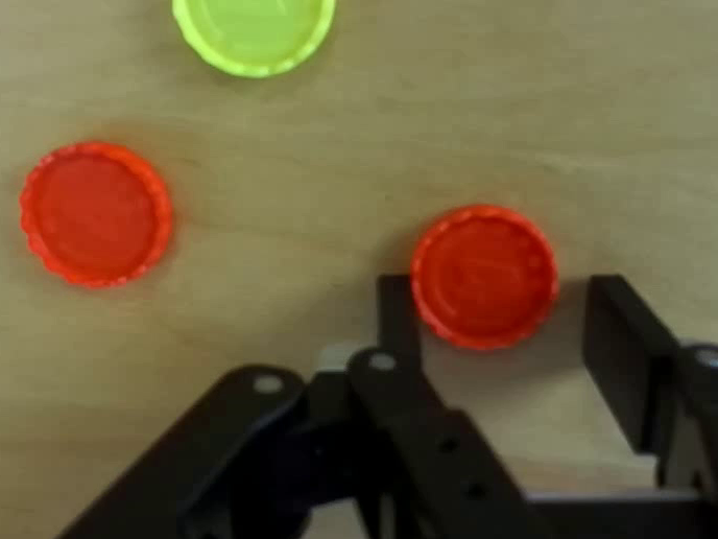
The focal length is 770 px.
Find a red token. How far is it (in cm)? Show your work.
Pixel: (485, 277)
Opposite edges: (410, 277), (558, 277)
Size in pixels = 558 - 410 = 148 px
Actual size ≈ 3.2 cm
Depth = focal length · actual size / size in pixels = 770 · 3.2 / 148 = 16.6 cm
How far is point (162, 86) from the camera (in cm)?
16.3
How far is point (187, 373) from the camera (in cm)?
18.1
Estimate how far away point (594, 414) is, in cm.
17.9
